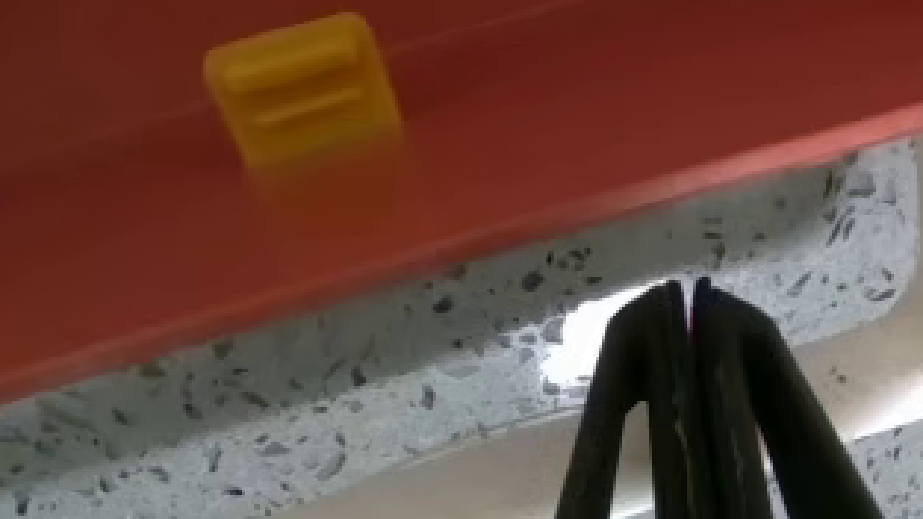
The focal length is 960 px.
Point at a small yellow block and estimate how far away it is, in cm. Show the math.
Position in the image: (293, 78)
Edge pixels: (221, 112), (383, 68)
Size in pixels = sqrt((383 - 221)^2 + (112 - 68)^2) = 168 px
Real size ≈ 1.7 cm
Distance from the camera = focal length * real size / size in pixels = 960 * 1.7 / 168 = 9.7 cm
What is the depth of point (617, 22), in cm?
11.6
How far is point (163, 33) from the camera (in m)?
0.113
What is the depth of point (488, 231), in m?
0.078
